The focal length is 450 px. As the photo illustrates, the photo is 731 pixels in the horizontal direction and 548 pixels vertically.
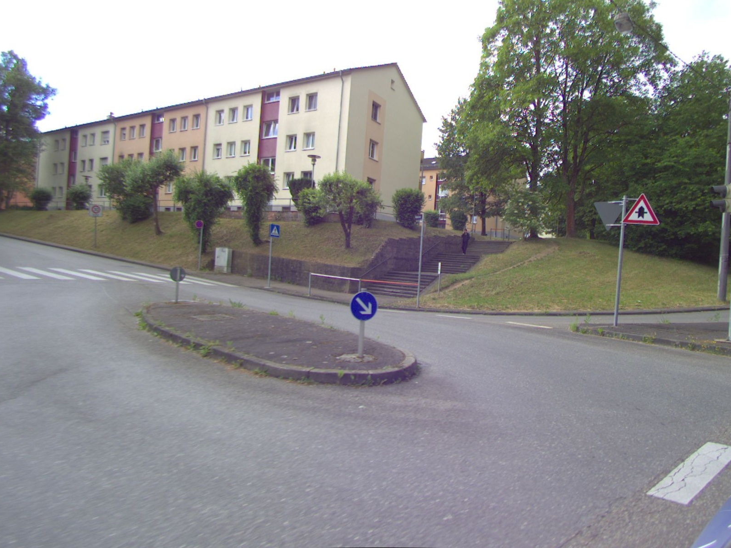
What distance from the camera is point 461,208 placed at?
53853 millimetres

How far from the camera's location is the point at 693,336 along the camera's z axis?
29.2 ft

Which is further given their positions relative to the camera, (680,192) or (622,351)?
(680,192)

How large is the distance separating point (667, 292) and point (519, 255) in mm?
8312

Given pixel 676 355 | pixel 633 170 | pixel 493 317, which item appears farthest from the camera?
pixel 633 170

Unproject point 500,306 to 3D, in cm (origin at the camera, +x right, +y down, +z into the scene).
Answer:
(570, 129, 1843)

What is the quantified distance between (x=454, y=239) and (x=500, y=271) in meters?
8.31

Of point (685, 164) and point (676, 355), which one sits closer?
point (676, 355)

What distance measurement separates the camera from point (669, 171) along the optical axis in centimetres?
2764

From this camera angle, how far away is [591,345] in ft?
28.8

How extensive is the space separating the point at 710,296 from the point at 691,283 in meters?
2.85

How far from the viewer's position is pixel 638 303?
1884 cm

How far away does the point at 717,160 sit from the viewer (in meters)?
28.8

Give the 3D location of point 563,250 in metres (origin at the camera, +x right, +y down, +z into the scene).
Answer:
(13.07, -1.49, 28.91)

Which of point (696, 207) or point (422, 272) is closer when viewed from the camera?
point (422, 272)

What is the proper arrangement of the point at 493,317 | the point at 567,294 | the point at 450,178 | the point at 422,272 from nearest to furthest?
the point at 493,317 < the point at 567,294 < the point at 422,272 < the point at 450,178

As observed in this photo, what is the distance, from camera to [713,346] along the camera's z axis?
8325 mm

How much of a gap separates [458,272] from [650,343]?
14.7 meters

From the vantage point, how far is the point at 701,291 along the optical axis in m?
21.5

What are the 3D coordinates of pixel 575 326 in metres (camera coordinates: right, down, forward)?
(5.51, 1.31, 11.54)

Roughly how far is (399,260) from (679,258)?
1911 centimetres

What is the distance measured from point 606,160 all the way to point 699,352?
93.8 ft

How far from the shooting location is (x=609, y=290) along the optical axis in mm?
20560
